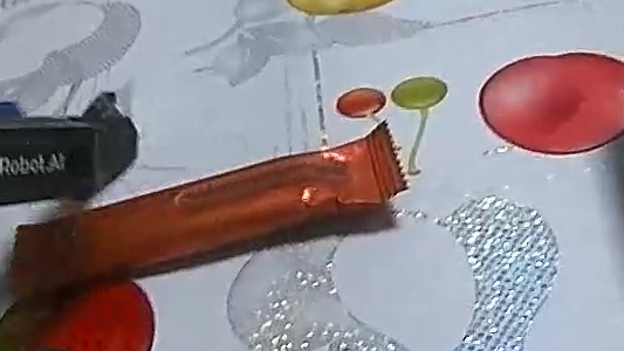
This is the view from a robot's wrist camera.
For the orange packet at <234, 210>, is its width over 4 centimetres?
no

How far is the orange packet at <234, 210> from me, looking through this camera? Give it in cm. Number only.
24.9

